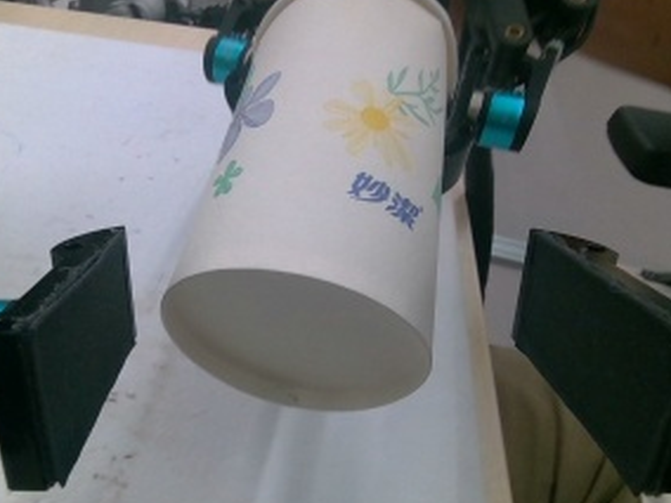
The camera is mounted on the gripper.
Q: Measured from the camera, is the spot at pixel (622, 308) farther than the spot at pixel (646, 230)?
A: no
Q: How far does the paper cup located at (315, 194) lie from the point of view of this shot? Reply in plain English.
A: Its depth is about 0.101m.
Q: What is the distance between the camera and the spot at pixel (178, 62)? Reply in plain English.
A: 0.475m or so.
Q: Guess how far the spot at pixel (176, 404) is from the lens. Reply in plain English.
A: Its depth is about 0.218m.
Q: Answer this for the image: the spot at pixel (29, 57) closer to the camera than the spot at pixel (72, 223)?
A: no
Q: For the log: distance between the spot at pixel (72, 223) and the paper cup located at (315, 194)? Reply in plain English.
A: Close to 0.244m.
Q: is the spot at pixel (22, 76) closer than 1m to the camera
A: yes
